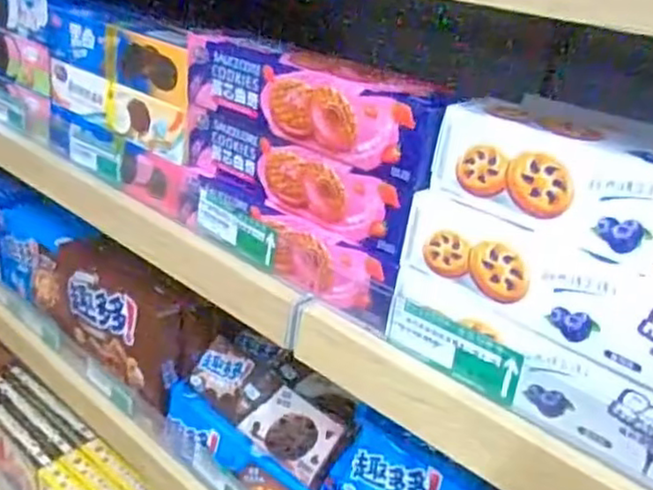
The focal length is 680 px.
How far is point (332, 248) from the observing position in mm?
500

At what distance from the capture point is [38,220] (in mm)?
837

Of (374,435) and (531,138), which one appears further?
(374,435)

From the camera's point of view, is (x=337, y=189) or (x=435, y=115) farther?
(x=337, y=189)

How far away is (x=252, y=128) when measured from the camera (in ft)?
1.72

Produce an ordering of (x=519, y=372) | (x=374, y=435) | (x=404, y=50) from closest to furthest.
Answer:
(x=519, y=372), (x=404, y=50), (x=374, y=435)

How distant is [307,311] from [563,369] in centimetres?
18.2

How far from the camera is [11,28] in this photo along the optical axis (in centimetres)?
72.8

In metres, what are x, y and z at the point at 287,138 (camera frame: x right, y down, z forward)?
(-0.029, -0.078, 0.500)

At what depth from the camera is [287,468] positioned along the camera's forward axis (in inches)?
25.05

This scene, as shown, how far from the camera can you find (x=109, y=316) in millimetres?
736

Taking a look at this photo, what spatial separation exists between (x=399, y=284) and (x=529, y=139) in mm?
133

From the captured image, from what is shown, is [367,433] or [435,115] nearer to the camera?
[435,115]

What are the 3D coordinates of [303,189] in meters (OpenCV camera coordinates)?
(-0.017, -0.042, 0.509)

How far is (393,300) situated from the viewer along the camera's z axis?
0.47 m

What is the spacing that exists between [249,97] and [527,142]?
0.710 feet

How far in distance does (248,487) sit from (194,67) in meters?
0.40

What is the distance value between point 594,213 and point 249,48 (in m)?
0.27

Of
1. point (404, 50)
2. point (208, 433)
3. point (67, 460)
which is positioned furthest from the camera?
point (67, 460)

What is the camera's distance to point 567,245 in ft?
1.29

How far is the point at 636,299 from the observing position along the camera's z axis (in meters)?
0.37

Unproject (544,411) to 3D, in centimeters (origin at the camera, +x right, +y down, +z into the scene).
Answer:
(13.2, 10.1, 42.2)

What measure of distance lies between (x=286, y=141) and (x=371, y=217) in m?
0.09
